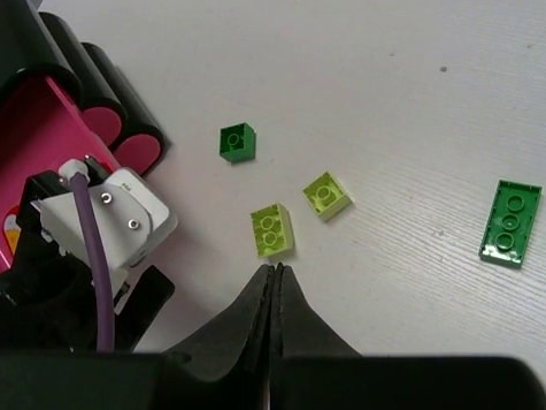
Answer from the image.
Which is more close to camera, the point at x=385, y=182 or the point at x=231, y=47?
point at x=385, y=182
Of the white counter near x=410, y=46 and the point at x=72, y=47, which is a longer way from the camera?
point at x=72, y=47
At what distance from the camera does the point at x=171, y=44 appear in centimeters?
60.8
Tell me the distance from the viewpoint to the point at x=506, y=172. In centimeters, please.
36.3
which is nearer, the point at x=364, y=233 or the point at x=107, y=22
point at x=364, y=233
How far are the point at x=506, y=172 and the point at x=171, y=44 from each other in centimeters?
44.7
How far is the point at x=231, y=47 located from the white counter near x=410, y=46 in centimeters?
22.0
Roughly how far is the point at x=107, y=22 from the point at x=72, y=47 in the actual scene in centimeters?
20.5
